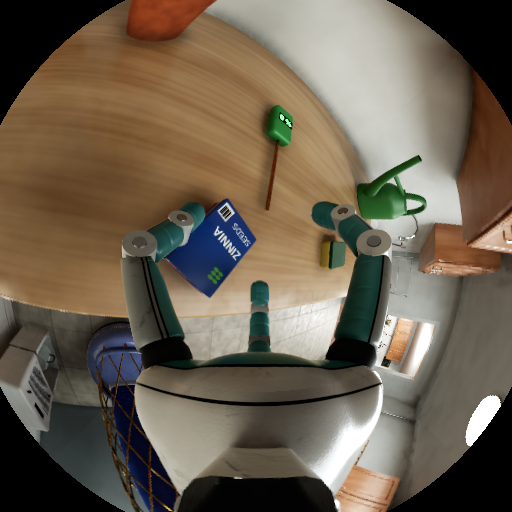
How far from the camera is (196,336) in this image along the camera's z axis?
116.6 centimetres

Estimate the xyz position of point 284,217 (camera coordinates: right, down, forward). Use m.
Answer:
(0.049, -0.066, 0.290)

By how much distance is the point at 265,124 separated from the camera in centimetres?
23.9

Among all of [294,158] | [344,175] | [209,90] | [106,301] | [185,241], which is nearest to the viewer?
[185,241]

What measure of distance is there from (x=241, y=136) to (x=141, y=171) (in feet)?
0.50

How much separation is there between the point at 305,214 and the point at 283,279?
0.14 meters

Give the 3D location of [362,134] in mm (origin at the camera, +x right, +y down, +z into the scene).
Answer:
(416, -474, 468)

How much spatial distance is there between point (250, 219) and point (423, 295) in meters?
3.42

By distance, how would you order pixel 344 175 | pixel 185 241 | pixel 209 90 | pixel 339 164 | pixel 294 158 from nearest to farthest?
pixel 185 241, pixel 209 90, pixel 294 158, pixel 339 164, pixel 344 175

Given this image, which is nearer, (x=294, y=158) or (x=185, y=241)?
(x=185, y=241)

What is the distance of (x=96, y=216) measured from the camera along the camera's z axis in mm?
114

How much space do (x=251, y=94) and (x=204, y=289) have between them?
1.059 feet

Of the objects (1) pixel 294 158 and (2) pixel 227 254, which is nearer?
(2) pixel 227 254

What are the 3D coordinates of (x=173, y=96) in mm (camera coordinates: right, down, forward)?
(-105, -203, 135)

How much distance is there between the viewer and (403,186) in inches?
26.89

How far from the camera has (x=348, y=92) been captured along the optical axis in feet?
0.99

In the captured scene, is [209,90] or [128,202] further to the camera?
[209,90]

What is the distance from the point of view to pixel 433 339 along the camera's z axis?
1578mm

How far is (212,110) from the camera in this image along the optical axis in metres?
0.17

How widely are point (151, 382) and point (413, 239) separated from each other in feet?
8.18

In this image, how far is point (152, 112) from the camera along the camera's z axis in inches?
4.97

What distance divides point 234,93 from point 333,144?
0.37 meters

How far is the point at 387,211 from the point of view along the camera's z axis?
0.52 meters
